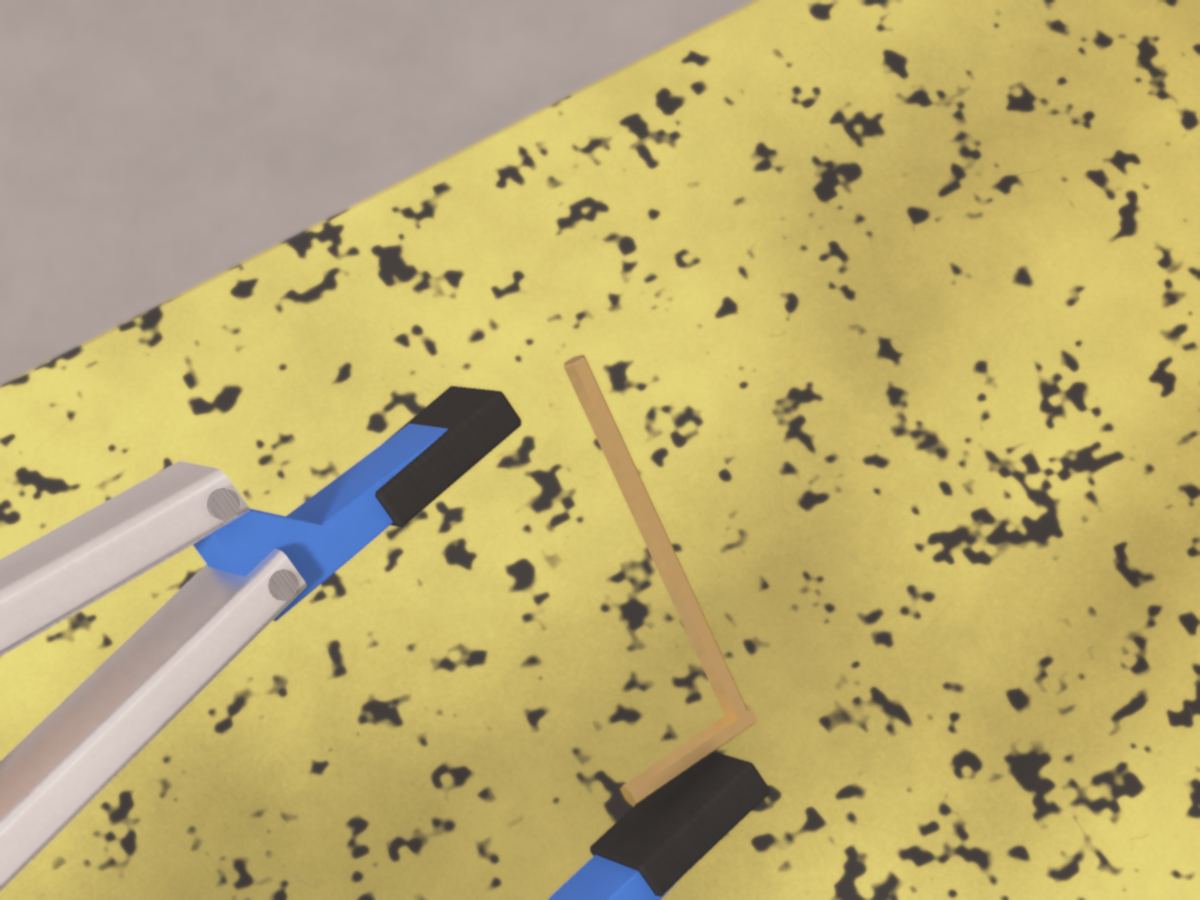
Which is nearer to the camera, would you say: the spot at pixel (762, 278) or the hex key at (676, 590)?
hex key at (676, 590)
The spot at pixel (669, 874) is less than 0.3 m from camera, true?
No.
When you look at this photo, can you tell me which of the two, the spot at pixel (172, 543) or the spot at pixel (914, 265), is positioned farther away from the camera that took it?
spot at pixel (914, 265)
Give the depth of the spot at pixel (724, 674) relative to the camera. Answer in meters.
0.486
